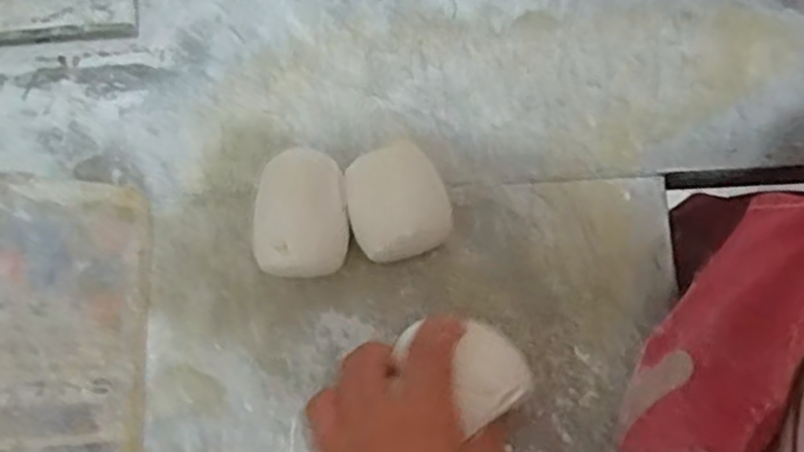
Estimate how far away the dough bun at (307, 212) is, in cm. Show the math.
Edge pixels: (300, 147), (300, 277)
Real size ≈ 7.3 cm
Size in pixels = 277 − 147 = 130 px
Focal length ≈ 770 px
Depth = focal length × real size ÷ size in pixels = 770 × 7.3 ÷ 130 = 43.2 cm
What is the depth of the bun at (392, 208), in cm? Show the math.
Edge pixels: (374, 150), (419, 254)
Real size ≈ 6.3 cm
Size in pixels = √((419 − 374)² + (254 − 150)²) = 113 px
Depth = focal length × real size ÷ size in pixels = 770 × 6.3 ÷ 113 = 42.9 cm
